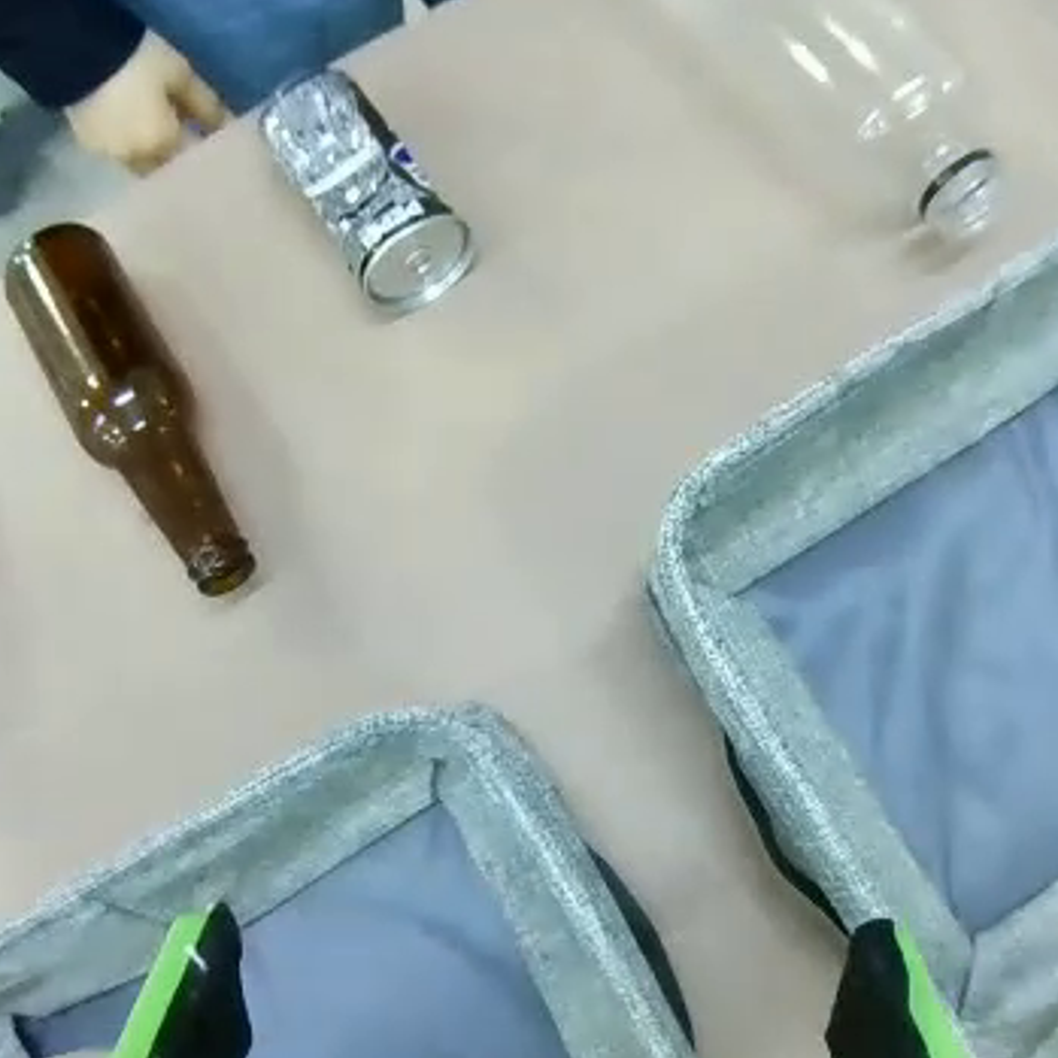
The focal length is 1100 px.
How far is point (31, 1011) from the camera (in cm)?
41.1
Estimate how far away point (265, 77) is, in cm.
63.5
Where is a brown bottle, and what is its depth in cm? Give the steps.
Position in the image: (128, 407)
Edge pixels: (77, 441), (185, 386)
Size in the image = √((185 - 77)² + (441 - 386)²) = 121 px
Real size ≈ 5.1 cm
Depth = focal length × real size / size in the image = 1100 × 5.1 / 121 = 46.4 cm
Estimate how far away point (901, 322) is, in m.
0.412
